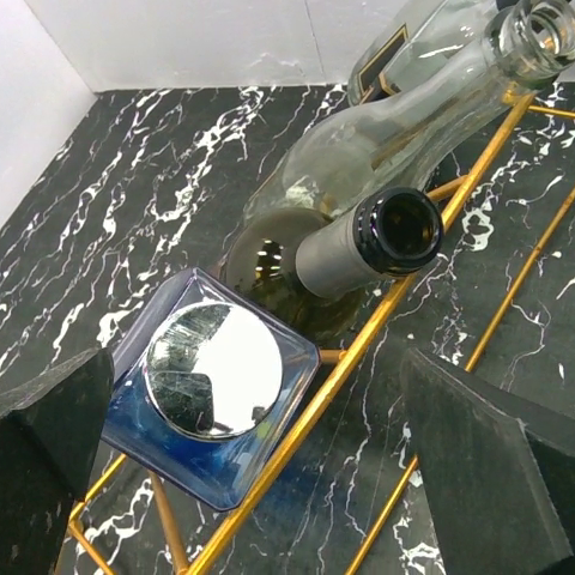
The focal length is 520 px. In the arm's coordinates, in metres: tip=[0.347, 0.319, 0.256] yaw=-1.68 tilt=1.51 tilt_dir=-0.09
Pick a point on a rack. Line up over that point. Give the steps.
Rack: at (458, 191)
Where the gripper would land: (247, 368)
Error right in the image ≈ 0.076 m
Error up in the image ≈ 0.071 m
Image right, in the arm's axes = (cos(yaw), sin(yaw)) = (cos(-1.68), sin(-1.68)) = (-0.109, -0.994)
Image up, in the arm's axes = (-sin(yaw), cos(yaw)) = (0.994, -0.109)
Move = error right × image right + error up × image up = 0.076 × (-0.109, -0.994) + 0.071 × (0.994, -0.109) = (0.062, -0.083) m
New position = tip + move = (0.347, 0.319) + (0.062, -0.083) = (0.409, 0.236) m
Length of the move = √(0.062² + (-0.083)²) = 0.104 m
Lined up before moving (within 0.02 m)? 0.104 ≥ 0.02, so no
